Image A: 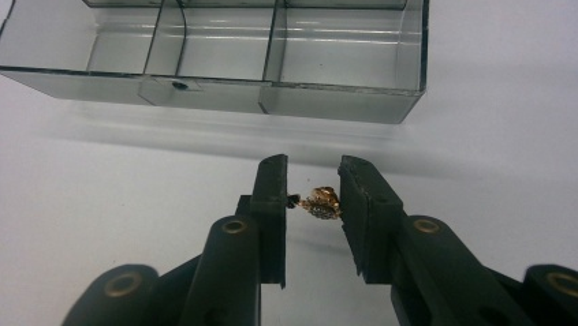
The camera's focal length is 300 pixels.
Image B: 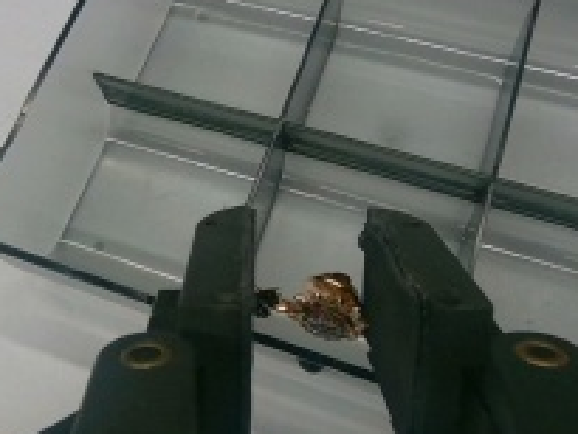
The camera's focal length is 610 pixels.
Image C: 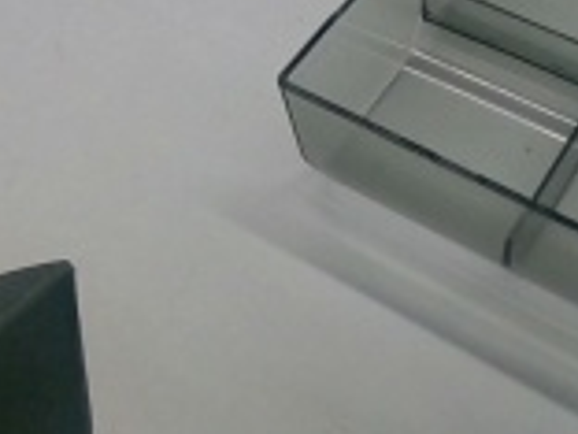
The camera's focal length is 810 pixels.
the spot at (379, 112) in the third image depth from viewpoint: 0.231 metres
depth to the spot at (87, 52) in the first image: 0.174 metres
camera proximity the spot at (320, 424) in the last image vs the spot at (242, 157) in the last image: The spot at (320, 424) in the last image
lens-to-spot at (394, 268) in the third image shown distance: 0.207 metres
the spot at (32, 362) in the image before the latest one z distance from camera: 0.176 metres
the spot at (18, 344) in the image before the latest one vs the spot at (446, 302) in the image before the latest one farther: The spot at (18, 344) in the image before the latest one
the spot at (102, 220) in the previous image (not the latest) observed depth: 0.189 metres
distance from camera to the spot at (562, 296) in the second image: 0.172 metres
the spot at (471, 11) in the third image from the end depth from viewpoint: 0.150 metres
